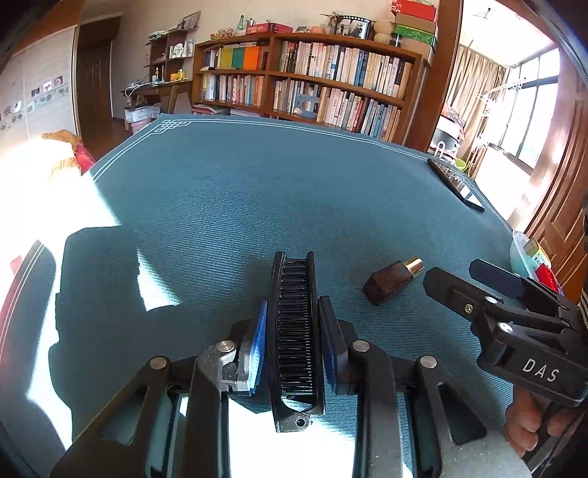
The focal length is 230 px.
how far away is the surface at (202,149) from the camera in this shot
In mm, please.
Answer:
Approximately 286mm.
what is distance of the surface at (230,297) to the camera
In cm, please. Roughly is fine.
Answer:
Approximately 14cm.
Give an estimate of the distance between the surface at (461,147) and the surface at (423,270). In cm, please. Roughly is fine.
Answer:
Approximately 462cm.
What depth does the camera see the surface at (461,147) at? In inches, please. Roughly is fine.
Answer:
Approximately 120in.
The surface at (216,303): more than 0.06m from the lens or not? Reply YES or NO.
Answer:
YES.
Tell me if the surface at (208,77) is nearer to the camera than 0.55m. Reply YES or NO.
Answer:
NO.
